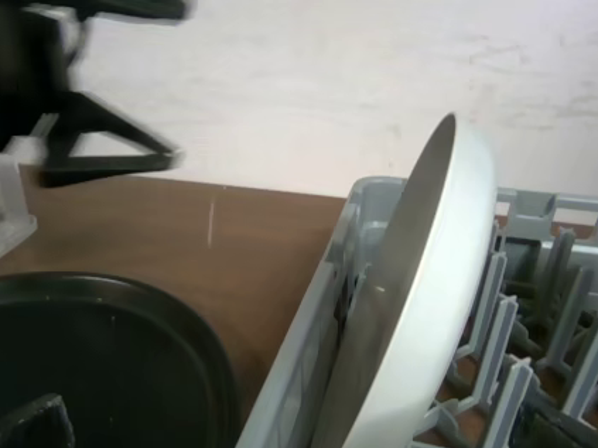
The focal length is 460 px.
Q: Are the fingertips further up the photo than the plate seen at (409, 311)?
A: No
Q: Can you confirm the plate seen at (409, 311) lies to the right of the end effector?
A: Yes
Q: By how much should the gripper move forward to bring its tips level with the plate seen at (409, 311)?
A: 2.0 in
